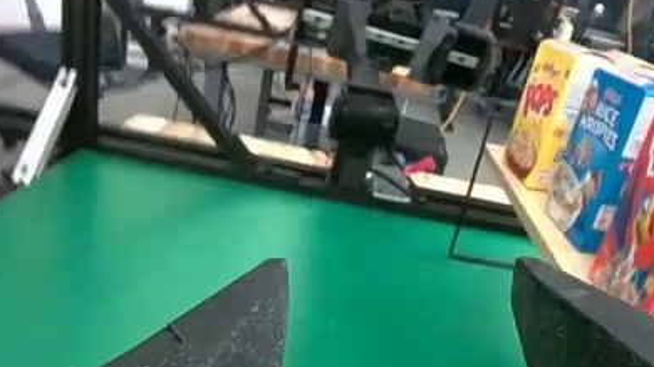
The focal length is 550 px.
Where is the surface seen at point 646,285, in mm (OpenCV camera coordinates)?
(170, 54, 277)

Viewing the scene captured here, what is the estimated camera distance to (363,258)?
2.006 ft

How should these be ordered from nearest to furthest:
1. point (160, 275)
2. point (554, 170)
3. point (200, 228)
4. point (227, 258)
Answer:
point (554, 170)
point (160, 275)
point (227, 258)
point (200, 228)

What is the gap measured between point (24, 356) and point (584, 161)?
433 mm

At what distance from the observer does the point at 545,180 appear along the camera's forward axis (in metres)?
0.478

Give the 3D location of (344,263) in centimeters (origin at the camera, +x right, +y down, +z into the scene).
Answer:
(2.0, 8.8, 59.6)

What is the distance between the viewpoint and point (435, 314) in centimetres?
53.6

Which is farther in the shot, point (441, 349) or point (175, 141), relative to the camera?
point (175, 141)

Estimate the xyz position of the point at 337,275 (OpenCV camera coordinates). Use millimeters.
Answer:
(12, 97, 572)

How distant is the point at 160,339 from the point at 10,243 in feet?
1.733

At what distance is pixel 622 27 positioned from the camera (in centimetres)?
435.1

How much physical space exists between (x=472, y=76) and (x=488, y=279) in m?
0.241

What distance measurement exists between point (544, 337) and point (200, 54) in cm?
184.0

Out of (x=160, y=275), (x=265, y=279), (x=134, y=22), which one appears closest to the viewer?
(x=265, y=279)

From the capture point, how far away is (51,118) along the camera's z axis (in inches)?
26.33

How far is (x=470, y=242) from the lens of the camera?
2.284 ft

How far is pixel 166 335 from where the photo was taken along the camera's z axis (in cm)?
7.3

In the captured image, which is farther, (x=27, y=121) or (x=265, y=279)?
(x=27, y=121)

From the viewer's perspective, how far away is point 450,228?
72.8cm

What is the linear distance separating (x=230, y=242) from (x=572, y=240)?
0.352 meters

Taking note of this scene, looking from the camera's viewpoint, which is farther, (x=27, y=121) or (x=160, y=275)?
(x=27, y=121)

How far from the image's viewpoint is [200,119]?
2.359 feet

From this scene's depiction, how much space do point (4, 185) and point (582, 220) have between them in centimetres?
59.4
